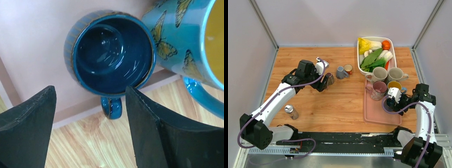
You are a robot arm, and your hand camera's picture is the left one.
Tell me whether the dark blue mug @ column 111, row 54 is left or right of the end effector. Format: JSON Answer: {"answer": "right"}
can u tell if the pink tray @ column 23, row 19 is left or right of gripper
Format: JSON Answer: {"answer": "left"}
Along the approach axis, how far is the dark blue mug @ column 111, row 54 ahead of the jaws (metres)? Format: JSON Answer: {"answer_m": 0.063}
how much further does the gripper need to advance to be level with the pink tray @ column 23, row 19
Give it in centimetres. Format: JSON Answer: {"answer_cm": 8.9}
